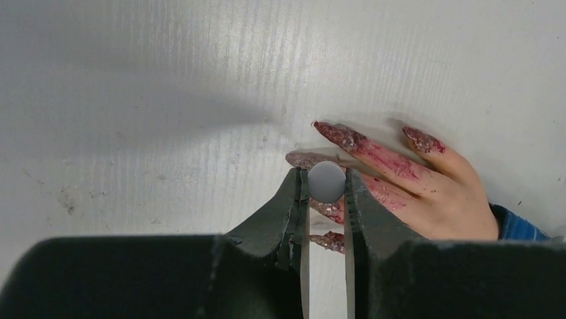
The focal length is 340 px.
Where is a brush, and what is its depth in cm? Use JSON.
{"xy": [327, 184], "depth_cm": 12.7}
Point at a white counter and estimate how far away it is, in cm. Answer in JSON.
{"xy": [465, 38], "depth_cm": 22.5}
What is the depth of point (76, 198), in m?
0.15
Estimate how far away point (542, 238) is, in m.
0.29
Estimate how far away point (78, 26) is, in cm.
12.6
